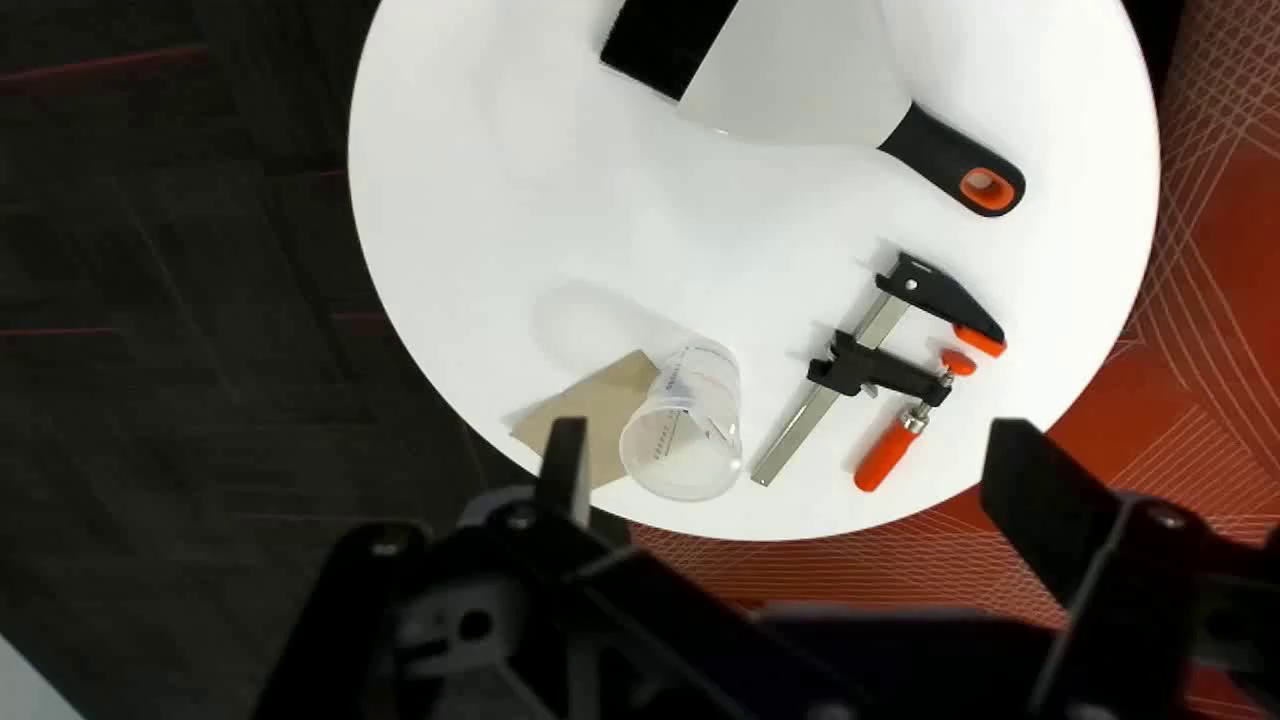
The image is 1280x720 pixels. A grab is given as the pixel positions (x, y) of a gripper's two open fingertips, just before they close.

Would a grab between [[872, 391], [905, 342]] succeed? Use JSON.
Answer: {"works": true}

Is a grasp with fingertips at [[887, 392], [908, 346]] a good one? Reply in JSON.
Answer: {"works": true}

